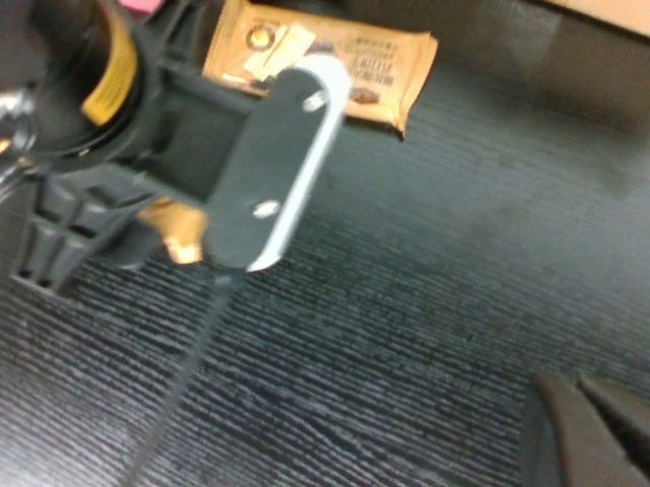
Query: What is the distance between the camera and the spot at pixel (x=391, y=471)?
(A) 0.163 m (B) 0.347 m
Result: (B)
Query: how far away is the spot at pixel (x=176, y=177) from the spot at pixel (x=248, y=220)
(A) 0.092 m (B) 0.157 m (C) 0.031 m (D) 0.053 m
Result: (C)
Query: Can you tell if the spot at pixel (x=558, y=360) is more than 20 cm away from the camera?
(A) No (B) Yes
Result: (B)
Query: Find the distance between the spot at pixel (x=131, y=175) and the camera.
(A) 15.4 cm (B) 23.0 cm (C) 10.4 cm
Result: (B)
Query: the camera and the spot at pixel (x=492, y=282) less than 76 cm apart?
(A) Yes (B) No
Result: (A)
